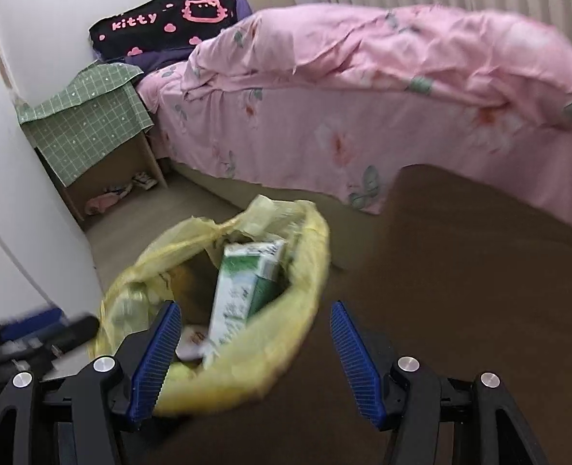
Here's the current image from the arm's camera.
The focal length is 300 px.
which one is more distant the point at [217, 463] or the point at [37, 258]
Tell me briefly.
The point at [37, 258], I'd say.
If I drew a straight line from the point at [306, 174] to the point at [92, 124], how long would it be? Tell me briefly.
117.3 cm
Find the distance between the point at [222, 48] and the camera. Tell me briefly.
Maybe 69.6 cm.
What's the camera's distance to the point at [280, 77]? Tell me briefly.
59.5 cm from the camera.
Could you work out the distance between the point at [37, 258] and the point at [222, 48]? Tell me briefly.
73.9 cm
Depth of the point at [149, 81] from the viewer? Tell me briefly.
Close to 124.2 cm.
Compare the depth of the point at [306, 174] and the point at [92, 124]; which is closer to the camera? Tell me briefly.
Going with the point at [306, 174].
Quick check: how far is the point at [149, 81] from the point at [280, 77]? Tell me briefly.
Around 101.3 cm.
